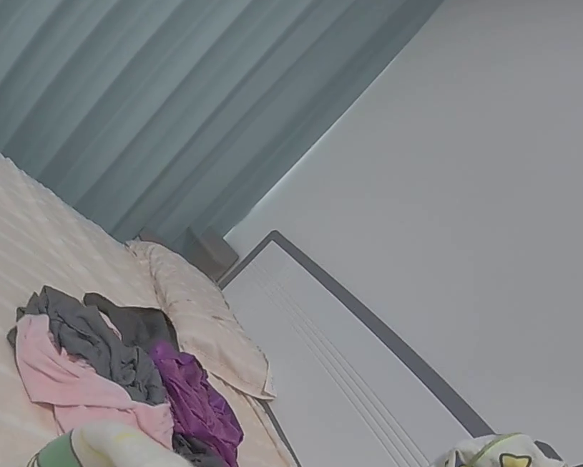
camera to pixel (210, 372) distance pls
Answer in m. A rough figure will do. Digits only.

1.0

camera to pixel (310, 57) distance pls
Answer in m. A rough figure will do. Digits only.

1.8

camera to pixel (392, 374) distance pls
Answer in m. A rough figure will do. Digits only.

1.0

camera to pixel (5, 39) distance pls
Answer in m. A rough figure will do. Digits only.

1.1

camera to pixel (117, 165) distance pls
Answer in m. A rough figure will do. Digits only.

1.5

camera to pixel (167, 140) distance pls
Answer in m. A rough figure will do. Digits only.

1.6

